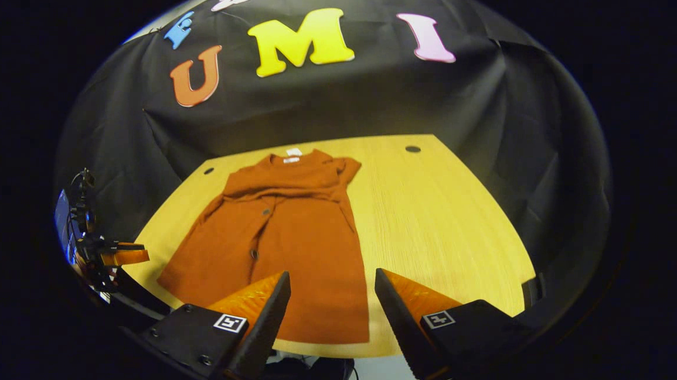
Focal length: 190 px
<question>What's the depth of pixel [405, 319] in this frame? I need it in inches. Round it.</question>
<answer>3 in</answer>
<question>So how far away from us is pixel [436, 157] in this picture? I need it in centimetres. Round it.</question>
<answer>53 cm</answer>
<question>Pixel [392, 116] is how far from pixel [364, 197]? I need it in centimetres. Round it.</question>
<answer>44 cm</answer>
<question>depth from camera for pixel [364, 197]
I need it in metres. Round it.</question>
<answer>0.42 m</answer>
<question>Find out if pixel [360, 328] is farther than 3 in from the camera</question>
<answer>yes</answer>
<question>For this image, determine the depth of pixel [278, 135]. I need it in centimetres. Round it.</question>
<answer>72 cm</answer>
